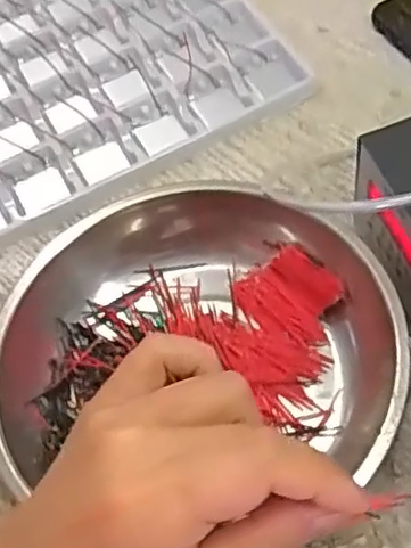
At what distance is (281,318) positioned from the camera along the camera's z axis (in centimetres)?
35.7

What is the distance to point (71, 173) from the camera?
0.428 metres

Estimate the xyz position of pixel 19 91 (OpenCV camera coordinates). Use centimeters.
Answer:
(-11.1, -11.0, 45.6)

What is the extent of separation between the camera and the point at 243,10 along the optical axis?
47.6cm

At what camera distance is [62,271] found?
35.8 cm

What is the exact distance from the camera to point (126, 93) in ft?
1.496

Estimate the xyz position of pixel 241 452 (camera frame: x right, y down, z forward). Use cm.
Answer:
(1.1, 5.1, 20.2)

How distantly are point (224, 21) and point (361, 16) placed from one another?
3.49 inches

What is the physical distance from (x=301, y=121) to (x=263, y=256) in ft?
0.334

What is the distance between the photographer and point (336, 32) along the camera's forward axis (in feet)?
1.528

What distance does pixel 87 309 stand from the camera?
377 mm

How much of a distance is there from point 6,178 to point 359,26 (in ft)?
0.783

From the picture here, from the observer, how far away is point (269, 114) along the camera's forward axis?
0.431 m

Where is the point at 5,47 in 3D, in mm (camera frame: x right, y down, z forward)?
(-127, -145, 486)

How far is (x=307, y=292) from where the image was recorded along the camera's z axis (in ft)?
1.160
